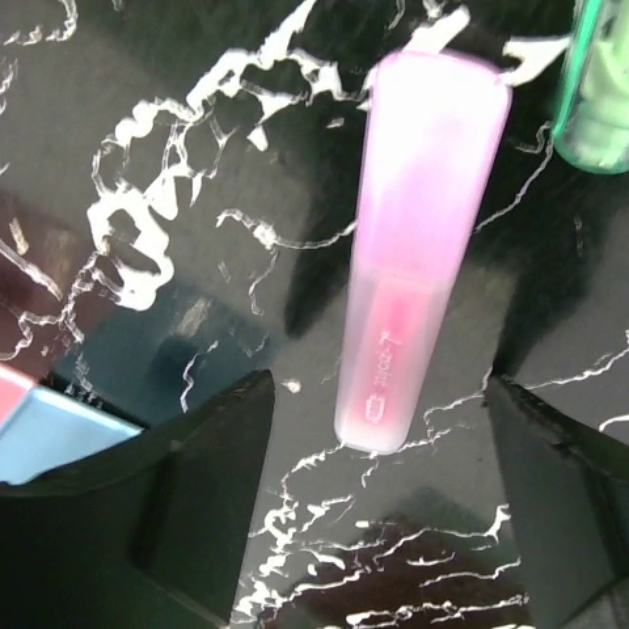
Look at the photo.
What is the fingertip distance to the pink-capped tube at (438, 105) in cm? 8.5 cm
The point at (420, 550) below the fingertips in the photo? yes
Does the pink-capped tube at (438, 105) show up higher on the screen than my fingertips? yes
